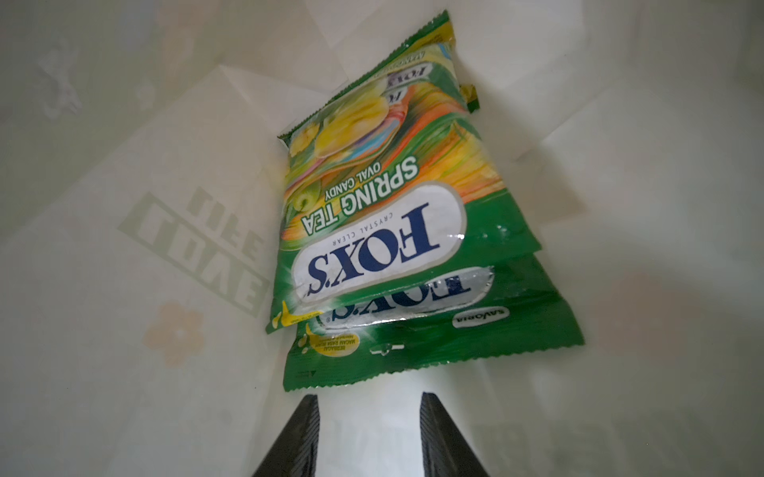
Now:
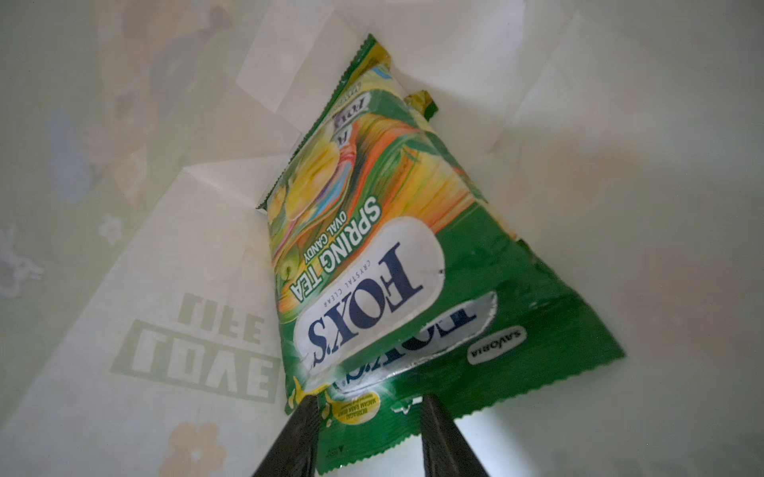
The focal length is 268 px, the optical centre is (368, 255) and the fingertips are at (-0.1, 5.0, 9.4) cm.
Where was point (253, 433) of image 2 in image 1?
[232, 335]
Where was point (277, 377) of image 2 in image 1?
[263, 296]
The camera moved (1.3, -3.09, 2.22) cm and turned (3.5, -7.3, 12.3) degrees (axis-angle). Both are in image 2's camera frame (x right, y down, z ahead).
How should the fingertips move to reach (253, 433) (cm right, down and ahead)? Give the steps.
In image 1: (232, 335)
Lens distortion: small, but non-square pixels can throw off triangulation
Depth ≈ 15.2 cm
Right of the camera ≈ -6.5 cm
Down from the camera ≈ 9.3 cm
From the fingertips = (right, down, depth) - fingertips = (-6.5, 9.3, 15.2) - (-0.1, 5.0, 9.4) = (-6.4, 4.3, 5.8) cm
Between the fingers? no
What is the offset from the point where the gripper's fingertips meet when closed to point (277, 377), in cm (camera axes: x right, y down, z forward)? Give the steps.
In image 1: (263, 296)
Lens distortion: small, but non-square pixels can throw off triangulation
Depth ≈ 17.5 cm
Right of the camera ≈ -5.9 cm
Down from the camera ≈ 7.3 cm
From the fingertips = (right, down, depth) - fingertips = (-5.9, 7.3, 17.5) - (-0.1, 5.0, 9.4) = (-5.8, 2.3, 8.1) cm
Between the fingers? no
